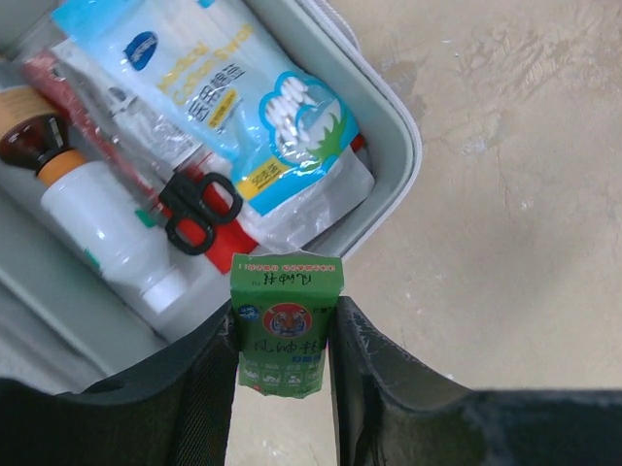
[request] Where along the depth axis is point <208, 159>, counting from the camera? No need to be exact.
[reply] about 27 cm
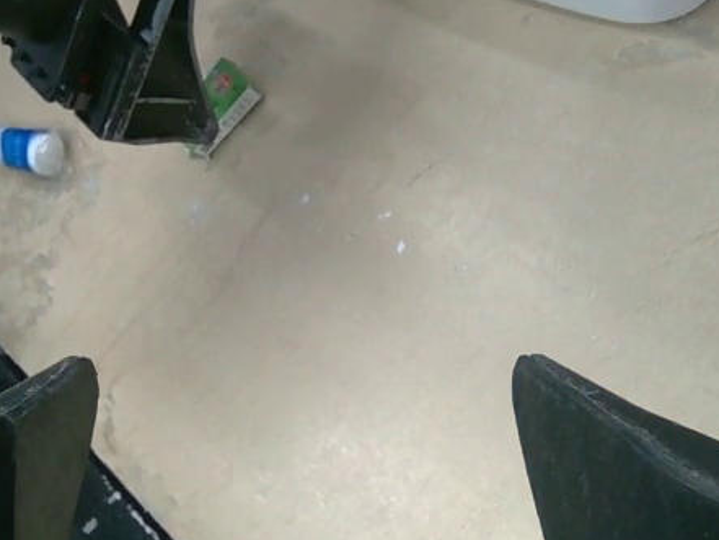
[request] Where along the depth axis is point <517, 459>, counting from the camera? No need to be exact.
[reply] about 35 cm
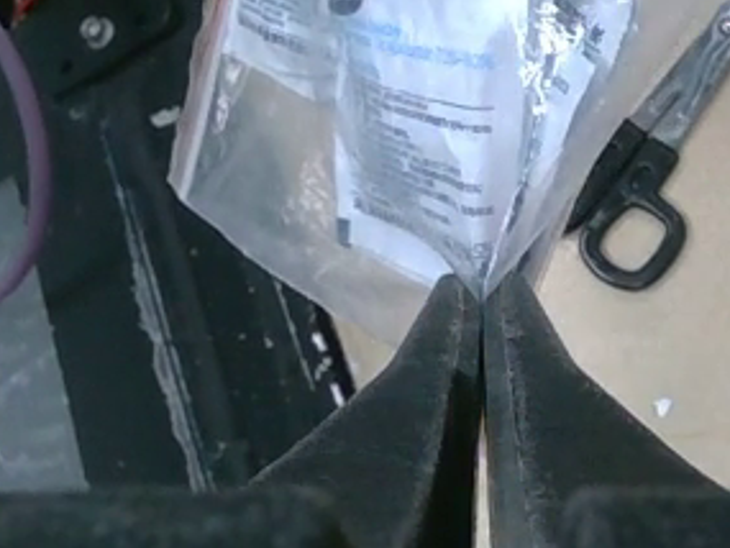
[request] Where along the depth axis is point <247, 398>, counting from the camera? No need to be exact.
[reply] about 42 cm
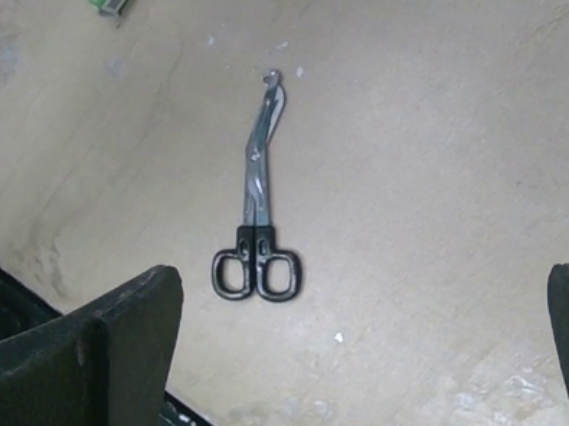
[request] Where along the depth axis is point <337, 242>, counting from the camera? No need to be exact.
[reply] about 38 cm
